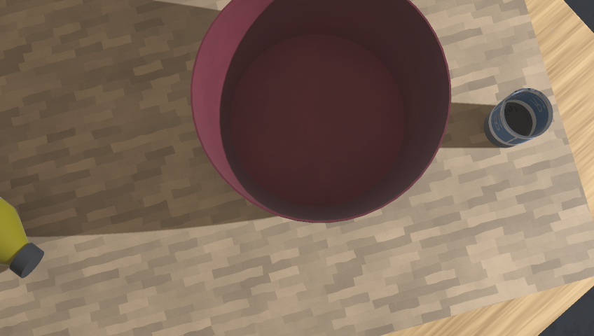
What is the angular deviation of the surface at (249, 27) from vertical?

9°

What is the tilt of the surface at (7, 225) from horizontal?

54°

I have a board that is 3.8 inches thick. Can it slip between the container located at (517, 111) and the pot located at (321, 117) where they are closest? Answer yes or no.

No

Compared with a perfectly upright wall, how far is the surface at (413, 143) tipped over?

12°

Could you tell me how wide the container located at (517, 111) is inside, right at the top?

1.6 inches

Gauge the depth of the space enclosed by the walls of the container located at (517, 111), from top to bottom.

2.7 inches

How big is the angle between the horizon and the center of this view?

84°

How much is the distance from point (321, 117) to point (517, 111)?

7.2 inches

